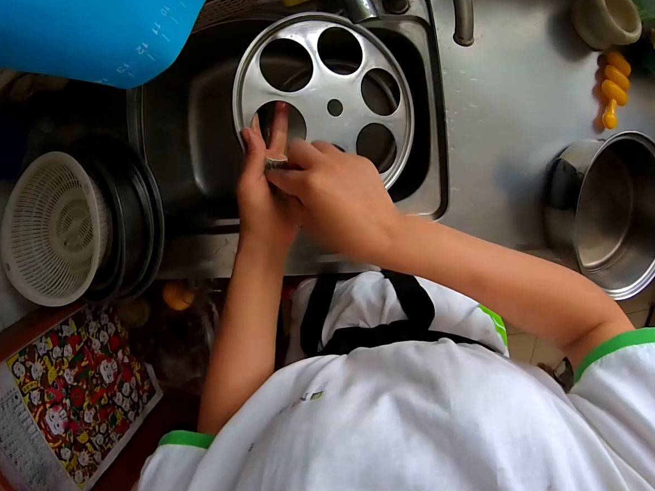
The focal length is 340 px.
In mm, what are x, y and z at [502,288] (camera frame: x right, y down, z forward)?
(142, 34, 249)

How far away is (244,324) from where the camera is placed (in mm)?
339

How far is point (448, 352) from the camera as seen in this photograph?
219 millimetres

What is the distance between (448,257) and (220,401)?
267 mm

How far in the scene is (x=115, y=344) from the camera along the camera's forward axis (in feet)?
2.217

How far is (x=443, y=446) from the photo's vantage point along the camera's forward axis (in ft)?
0.504

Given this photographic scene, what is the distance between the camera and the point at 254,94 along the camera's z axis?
1.077ft

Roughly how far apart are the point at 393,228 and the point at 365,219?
0.080ft

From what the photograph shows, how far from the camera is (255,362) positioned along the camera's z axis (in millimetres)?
341

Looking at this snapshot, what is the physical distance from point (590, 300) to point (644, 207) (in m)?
0.478

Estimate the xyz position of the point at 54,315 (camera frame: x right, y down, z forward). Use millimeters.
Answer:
(-527, 132, 492)

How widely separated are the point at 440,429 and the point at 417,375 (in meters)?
0.050

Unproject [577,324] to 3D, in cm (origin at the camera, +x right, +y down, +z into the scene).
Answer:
(21.2, 6.6, 22.5)

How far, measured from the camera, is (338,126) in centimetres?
38.6

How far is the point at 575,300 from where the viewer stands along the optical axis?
0.742 feet

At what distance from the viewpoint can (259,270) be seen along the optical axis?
0.338m

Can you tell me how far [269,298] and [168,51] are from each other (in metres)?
0.276

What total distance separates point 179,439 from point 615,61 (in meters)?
0.869
